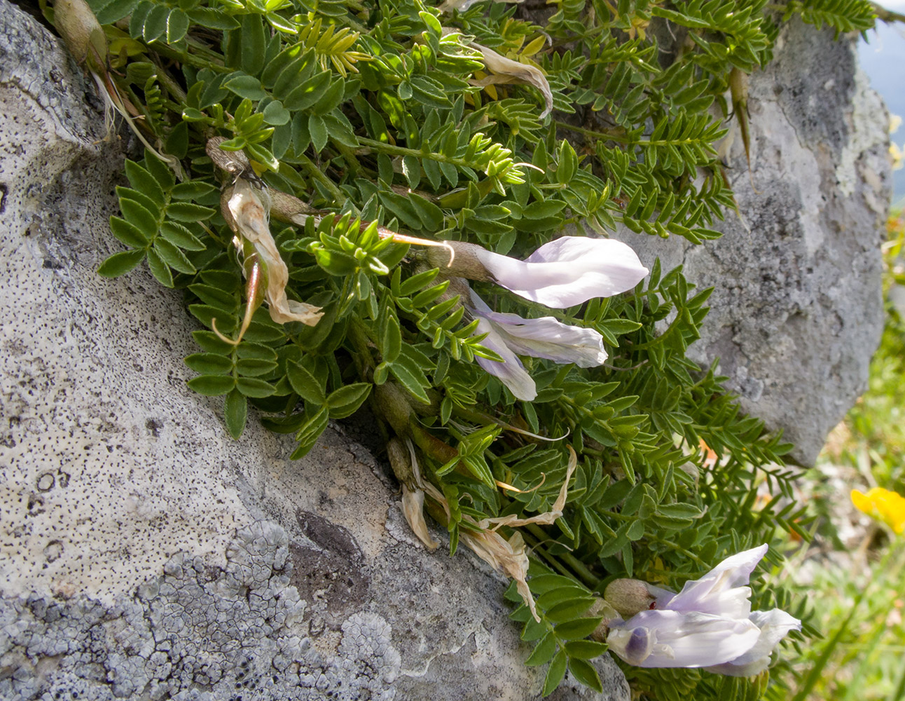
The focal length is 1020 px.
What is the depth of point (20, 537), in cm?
10.7
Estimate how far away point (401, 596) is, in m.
0.127
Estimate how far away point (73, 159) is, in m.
0.116
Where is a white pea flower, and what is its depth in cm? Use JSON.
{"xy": [549, 269], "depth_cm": 11.9}
